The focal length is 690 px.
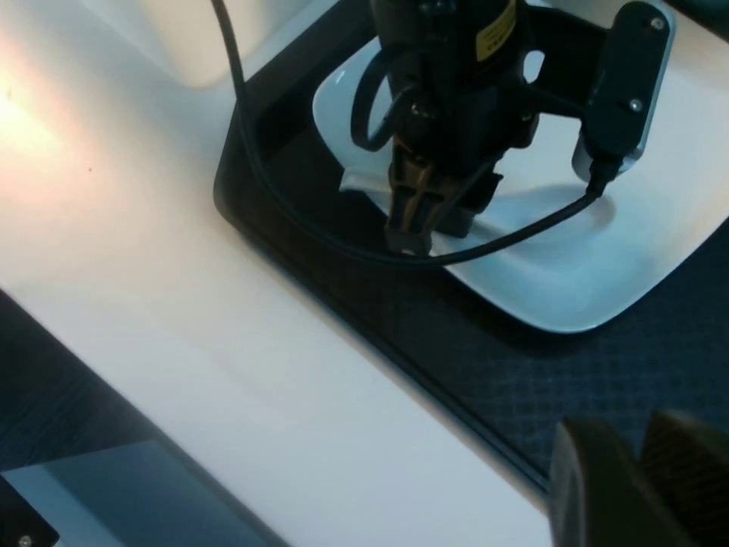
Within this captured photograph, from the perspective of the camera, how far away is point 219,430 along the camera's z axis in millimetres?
394

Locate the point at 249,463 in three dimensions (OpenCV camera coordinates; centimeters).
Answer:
(-6.4, 10.7, 38.6)

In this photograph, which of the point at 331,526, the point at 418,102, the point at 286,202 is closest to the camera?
the point at 418,102

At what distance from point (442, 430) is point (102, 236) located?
0.808ft

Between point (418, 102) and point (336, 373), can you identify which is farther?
point (336, 373)

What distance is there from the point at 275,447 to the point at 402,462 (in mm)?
72

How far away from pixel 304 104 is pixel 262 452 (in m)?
0.234

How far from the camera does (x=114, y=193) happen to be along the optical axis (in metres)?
0.456

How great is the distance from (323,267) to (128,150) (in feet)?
0.530

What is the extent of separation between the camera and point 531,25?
0.318m

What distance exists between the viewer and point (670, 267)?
41.6 centimetres

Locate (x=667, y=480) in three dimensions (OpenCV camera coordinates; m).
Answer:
(0.044, 0.030, 0.099)

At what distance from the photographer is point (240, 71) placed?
478 millimetres

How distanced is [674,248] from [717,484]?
365mm

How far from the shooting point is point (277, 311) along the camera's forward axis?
1.376 feet

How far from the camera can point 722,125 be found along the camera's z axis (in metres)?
0.448

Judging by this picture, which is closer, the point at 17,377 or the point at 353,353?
the point at 353,353

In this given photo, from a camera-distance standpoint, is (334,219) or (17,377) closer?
(334,219)

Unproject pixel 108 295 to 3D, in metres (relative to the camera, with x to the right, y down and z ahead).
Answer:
(-0.158, 0.014, 0.429)

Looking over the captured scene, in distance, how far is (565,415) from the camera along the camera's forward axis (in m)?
0.387

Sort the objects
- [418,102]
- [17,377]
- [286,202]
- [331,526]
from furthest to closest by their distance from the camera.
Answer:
[17,377] → [286,202] → [331,526] → [418,102]

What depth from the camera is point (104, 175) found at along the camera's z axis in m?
0.462

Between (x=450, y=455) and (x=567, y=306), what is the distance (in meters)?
0.112
